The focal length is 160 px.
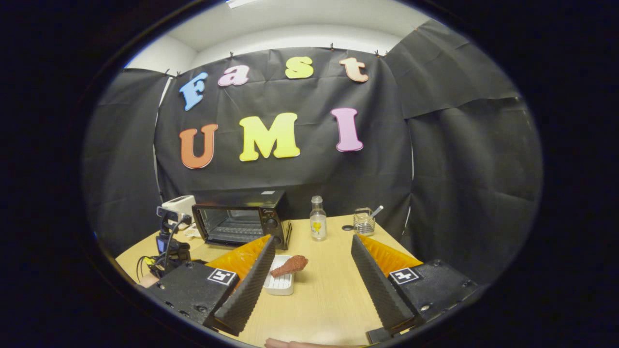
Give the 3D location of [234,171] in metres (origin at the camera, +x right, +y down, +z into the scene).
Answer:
(-0.444, -0.035, 0.824)

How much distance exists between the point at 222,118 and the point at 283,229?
832mm

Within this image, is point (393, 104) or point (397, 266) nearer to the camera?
point (397, 266)

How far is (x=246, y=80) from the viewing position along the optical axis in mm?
785

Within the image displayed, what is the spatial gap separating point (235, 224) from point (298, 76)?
104.3cm

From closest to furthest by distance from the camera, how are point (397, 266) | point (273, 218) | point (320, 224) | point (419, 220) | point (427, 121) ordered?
point (397, 266), point (273, 218), point (320, 224), point (427, 121), point (419, 220)

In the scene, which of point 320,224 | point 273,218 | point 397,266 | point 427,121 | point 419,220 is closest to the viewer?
point 397,266

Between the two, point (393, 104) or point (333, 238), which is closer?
point (333, 238)

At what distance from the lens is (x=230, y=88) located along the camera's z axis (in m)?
0.781

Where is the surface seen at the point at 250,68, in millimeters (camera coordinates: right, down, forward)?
(-436, -884, 780)

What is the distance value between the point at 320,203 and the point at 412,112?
0.833 metres

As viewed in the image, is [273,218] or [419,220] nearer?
[273,218]

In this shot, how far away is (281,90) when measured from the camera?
814 mm

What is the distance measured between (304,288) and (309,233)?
12.61 inches

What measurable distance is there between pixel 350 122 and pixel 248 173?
679 millimetres

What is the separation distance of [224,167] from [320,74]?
0.916 meters

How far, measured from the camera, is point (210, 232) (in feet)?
1.581

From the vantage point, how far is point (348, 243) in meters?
0.494

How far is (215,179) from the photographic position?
813mm

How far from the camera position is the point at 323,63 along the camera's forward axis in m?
0.809

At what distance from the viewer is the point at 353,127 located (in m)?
0.834

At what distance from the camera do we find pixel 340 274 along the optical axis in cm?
32.9

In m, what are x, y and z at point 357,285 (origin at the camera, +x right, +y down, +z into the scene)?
(0.114, 0.300, 0.274)
